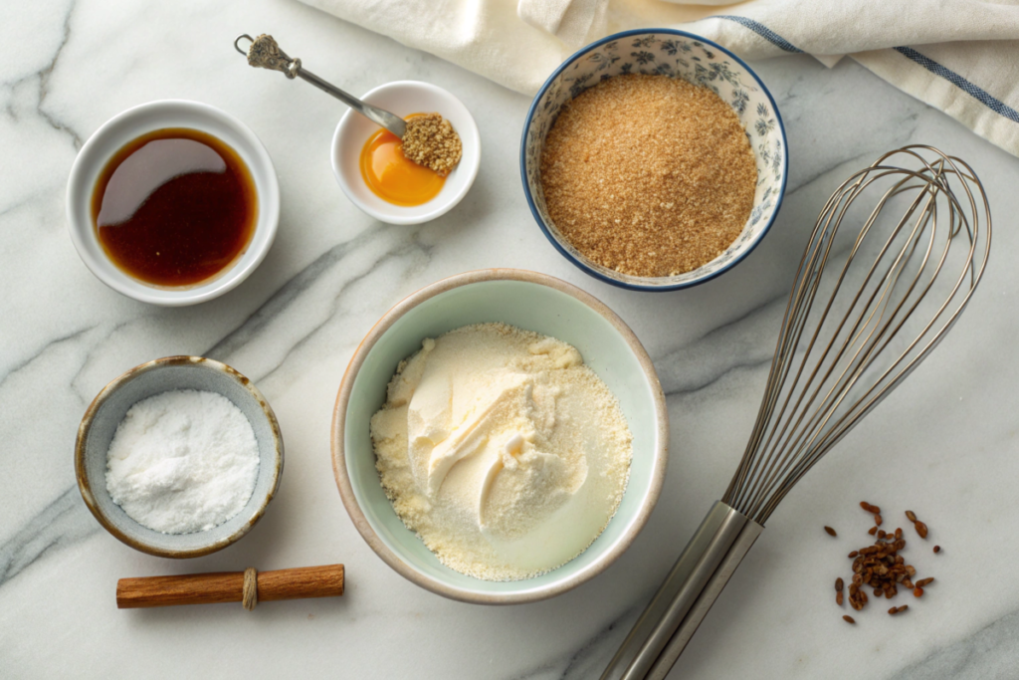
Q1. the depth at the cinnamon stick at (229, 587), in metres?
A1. Around 0.336 metres

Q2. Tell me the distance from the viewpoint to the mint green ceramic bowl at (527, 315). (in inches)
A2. Around 12.9 inches

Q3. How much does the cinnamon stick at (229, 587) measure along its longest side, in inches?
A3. Around 3.5 inches

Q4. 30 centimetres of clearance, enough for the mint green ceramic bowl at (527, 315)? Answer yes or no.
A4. Yes

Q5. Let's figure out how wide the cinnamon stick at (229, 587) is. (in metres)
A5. Around 0.011 metres

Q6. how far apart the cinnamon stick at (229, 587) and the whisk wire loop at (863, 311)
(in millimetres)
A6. Around 281 millimetres

